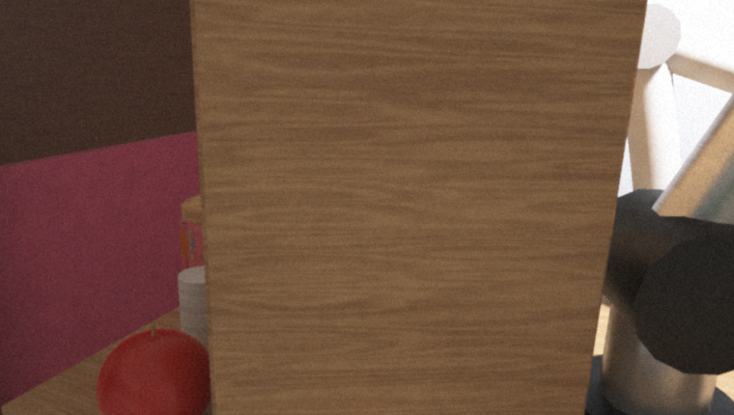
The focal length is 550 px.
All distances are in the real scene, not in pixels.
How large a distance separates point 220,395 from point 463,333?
16.1 centimetres

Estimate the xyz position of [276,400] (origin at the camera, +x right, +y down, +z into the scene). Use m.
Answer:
(-0.059, 0.126, 0.363)

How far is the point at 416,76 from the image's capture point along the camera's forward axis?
0.312 meters

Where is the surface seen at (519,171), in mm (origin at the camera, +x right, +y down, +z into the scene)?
(91, -22, 334)

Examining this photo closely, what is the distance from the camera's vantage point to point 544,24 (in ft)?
1.019

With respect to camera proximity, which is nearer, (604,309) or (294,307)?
(294,307)

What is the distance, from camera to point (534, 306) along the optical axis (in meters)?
0.360

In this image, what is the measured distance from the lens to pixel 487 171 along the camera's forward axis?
1.088 feet

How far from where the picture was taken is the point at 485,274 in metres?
0.351

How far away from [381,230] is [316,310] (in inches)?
2.59

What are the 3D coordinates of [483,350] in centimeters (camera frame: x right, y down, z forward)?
(7.7, 9.4, 36.6)

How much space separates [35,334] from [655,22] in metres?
0.931

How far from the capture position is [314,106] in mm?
312

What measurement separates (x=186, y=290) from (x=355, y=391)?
0.219 m

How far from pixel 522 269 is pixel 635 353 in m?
0.116

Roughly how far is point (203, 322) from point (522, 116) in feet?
1.155

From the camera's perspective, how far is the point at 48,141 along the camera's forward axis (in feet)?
7.993

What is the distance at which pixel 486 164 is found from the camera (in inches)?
13.01

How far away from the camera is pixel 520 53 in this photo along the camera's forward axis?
314mm
